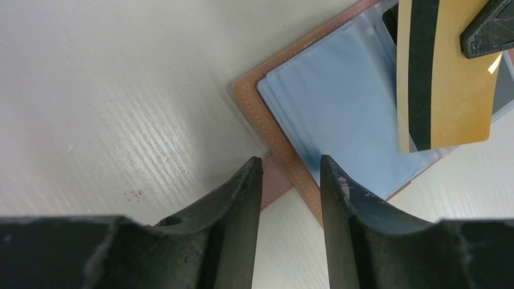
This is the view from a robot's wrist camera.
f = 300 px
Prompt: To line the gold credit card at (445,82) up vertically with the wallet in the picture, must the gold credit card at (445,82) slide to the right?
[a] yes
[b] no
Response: b

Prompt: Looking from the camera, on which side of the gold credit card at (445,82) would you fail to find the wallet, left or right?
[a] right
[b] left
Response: a

